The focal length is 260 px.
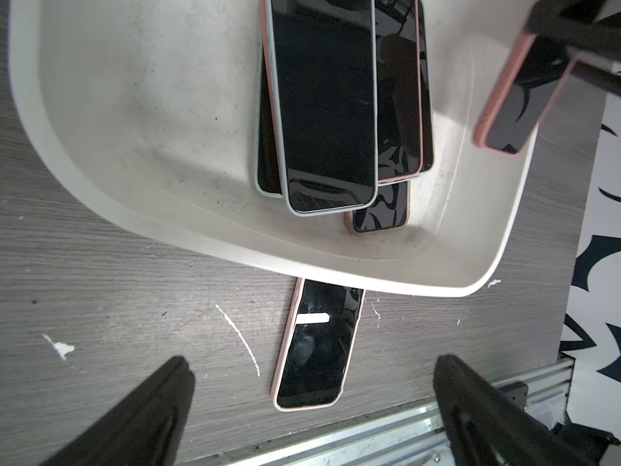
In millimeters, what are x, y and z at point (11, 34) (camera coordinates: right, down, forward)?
(-106, -66, 88)

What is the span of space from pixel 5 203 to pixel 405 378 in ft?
1.287

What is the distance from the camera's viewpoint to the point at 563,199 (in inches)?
18.62

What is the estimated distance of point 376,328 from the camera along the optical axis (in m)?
0.295

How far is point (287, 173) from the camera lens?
0.176m

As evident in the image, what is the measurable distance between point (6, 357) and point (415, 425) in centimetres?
40.8

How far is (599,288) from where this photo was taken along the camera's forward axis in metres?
0.544

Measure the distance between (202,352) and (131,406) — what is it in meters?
0.148

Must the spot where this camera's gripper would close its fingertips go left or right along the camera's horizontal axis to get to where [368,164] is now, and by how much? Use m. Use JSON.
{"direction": "right", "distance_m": 0.046}

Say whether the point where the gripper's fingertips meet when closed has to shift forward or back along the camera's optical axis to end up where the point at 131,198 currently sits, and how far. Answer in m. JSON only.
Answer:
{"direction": "forward", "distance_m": 0.019}

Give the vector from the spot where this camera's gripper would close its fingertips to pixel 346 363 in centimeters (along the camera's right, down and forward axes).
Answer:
(3.9, 7.8, 17.7)

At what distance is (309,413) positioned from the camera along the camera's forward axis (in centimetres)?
26.8

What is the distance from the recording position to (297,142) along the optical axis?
0.175 metres

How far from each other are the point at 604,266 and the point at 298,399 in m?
0.677

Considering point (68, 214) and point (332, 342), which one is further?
point (332, 342)

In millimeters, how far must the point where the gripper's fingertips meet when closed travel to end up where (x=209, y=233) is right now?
79

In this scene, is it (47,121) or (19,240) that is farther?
(19,240)

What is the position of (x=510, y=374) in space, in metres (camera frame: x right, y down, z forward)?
(0.340, 0.224, 0.455)

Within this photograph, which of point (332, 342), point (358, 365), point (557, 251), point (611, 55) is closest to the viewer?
point (611, 55)

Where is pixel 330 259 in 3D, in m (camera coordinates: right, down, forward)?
(0.014, 0.017, 0.180)

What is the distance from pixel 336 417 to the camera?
28.6cm

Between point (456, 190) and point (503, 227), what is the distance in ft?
0.198

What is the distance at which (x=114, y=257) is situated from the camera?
0.175m

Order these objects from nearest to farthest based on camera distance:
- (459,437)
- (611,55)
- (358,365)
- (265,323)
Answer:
(459,437) → (611,55) → (265,323) → (358,365)

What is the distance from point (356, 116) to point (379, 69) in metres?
0.054

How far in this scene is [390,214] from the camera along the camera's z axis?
10.54 inches

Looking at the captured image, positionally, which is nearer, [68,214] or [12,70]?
[12,70]
